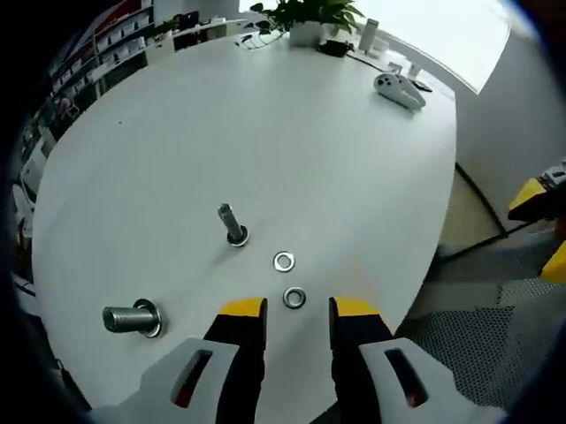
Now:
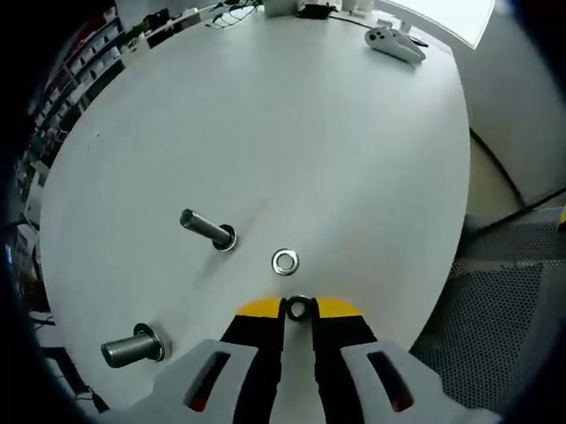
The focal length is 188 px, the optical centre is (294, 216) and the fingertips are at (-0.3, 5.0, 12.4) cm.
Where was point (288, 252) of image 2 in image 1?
[287, 254]
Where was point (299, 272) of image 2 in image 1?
[294, 271]
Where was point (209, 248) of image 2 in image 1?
[222, 241]
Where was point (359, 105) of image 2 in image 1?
[359, 145]
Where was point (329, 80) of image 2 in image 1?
[337, 119]
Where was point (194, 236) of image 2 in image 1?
[214, 227]
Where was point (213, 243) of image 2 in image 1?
[228, 236]
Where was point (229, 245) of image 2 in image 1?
[241, 241]
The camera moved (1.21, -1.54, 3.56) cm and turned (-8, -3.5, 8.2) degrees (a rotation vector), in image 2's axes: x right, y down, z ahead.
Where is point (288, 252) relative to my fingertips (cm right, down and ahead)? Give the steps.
Match in image 1: (287, 254)
Lens distortion: small
Without the rotation = (287, 254) rotated by (8, 3.5, -8.2) degrees = (302, 227)
Shift in y = 227 - 252 = -25 px
Pixels from centre = 227 - 216 = 11 px
Depth = (focal length * move down - pixels from centre * move ahead) / shift = (188 * (-1.54) - 11 * 3.56) / (-25) = (-289.52 - 39.16) / (-25) = -328.68 / (-25) = 13.1 cm
Right of the camera = (x - centre x) * depth / focal length = (288 - 294) * 13.1 / 188 = -0.4 cm
Down from the camera = (y - centre y) * depth / focal length = (252 - 216) * 13.1 / 188 = 2.5 cm
From the fingertips = (right, down, depth) - fingertips = (-0.4, 2.5, 13.1) - (-0.3, 5.0, 12.4) = (-0.1, -2.5, 0.7) cm
Between the fingers? no
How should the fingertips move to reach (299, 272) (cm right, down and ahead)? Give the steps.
Match in image 1: (294, 271)
Lens distortion: small
Without the rotation = (294, 271) rotated by (8, 3.5, -8.2) degrees = (311, 242)
Shift in y = 242 - 272 = -30 px
Pixels from centre = 242 - 216 = 26 px
Depth = (focal length * move down - pixels from centre * move ahead) / shift = (188 * (-1.54) - 26 * 3.56) / (-30) = (-289.52 - 92.56) / (-30) = -382.08 / (-30) = 12.7 cm
Right of the camera ≈ 0.3 cm
Down from the camera ≈ 4.0 cm
From the fingertips = (right, down, depth) - fingertips = (0.3, 4.0, 12.7) - (-0.3, 5.0, 12.4) = (0.6, -1.0, 0.3) cm
Between the fingers? maybe
